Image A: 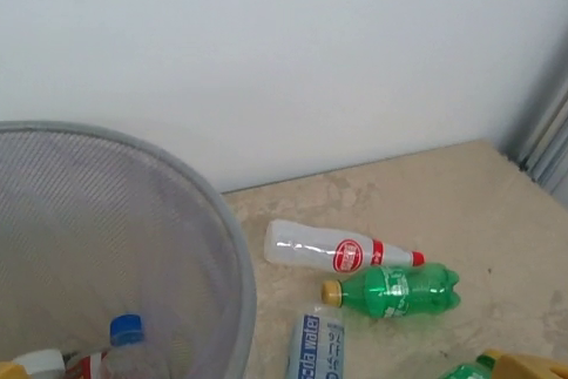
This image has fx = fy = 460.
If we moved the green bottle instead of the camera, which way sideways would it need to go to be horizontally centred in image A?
Left
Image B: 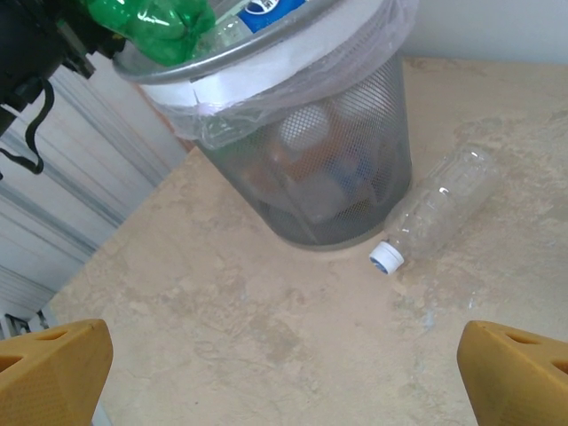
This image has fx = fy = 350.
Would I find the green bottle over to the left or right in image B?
Left
